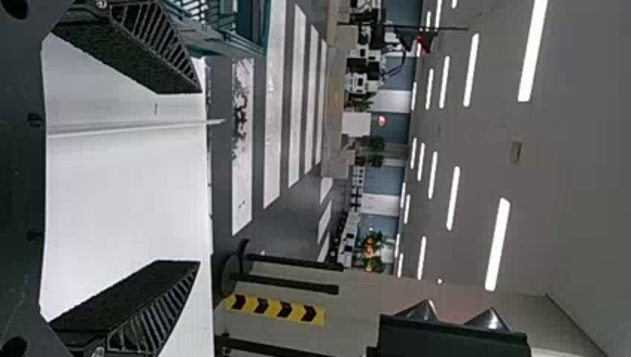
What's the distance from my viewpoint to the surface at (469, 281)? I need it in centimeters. 484.6 cm.
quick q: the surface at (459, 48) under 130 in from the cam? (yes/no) No.
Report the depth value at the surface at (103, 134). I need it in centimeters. 37.5 cm.
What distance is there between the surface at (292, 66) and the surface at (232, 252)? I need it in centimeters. 230.8 cm.
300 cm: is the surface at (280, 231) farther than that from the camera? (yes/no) Yes.
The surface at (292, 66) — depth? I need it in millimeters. 3823 mm.
